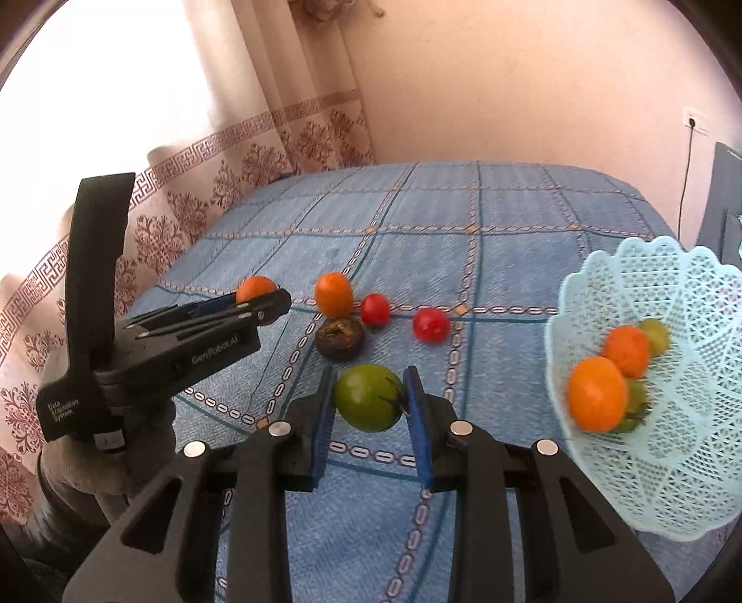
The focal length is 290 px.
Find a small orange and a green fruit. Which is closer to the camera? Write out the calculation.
Small orange: pixel (333, 294), depth ~ 22.5 cm
Green fruit: pixel (369, 394), depth ~ 10.2 cm
Compare the depths: 10.2 < 22.5
Closer to the camera: green fruit
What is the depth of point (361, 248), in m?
0.318
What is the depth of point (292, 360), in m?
0.219
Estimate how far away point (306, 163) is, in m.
0.724
